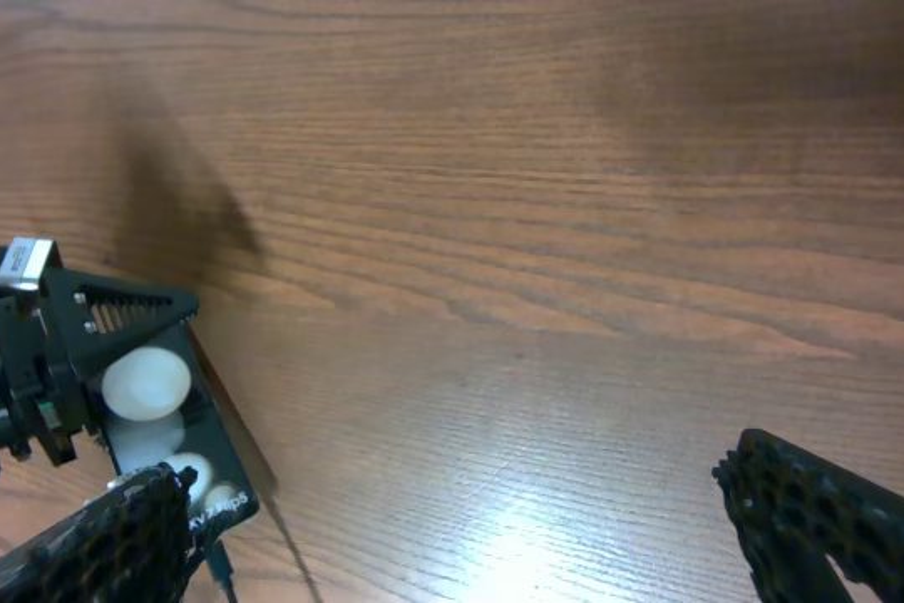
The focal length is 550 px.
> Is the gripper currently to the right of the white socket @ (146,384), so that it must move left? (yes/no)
yes
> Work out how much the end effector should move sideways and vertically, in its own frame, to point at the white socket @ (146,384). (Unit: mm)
left 176 and down 110
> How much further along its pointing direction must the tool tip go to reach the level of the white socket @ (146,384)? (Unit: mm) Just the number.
201
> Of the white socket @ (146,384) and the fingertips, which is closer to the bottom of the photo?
the fingertips
